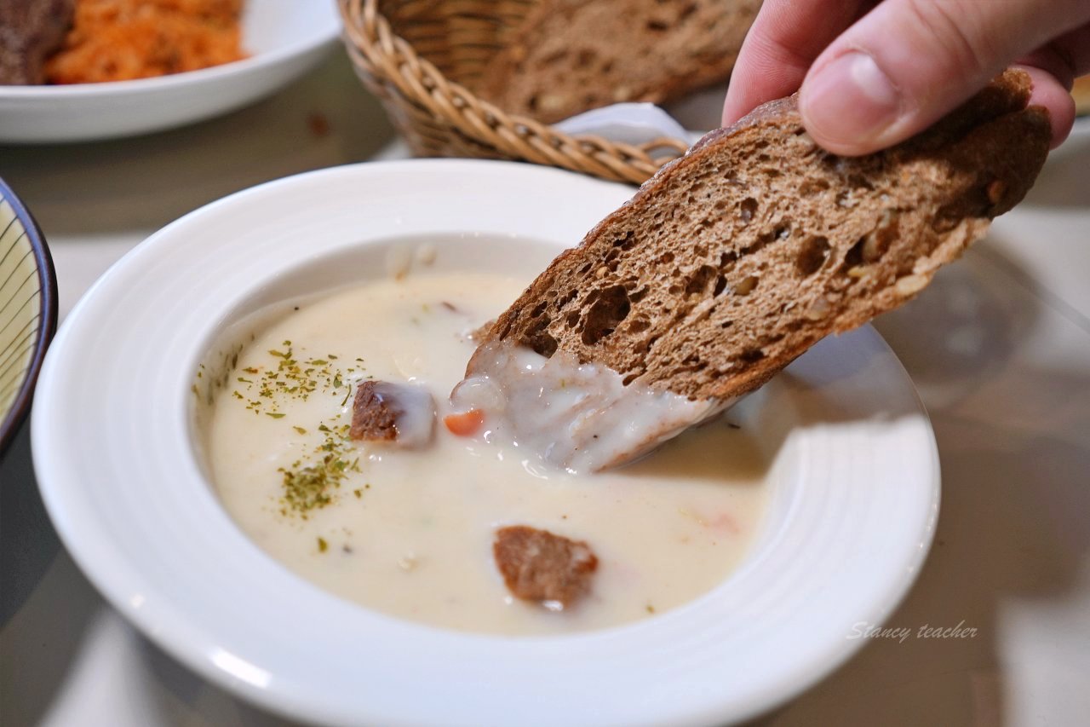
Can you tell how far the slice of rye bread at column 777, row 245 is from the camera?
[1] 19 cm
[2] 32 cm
[2]
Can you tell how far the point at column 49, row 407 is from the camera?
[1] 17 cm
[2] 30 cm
[2]
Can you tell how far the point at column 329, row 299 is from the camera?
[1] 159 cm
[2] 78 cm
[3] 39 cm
[3]
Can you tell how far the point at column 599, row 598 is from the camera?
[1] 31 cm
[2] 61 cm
[1]
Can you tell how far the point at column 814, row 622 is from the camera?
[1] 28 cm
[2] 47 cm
[1]
